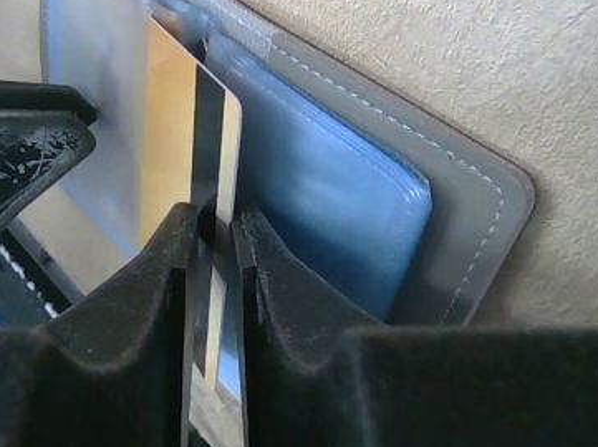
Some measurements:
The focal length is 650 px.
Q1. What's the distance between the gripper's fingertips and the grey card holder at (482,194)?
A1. 61 mm.

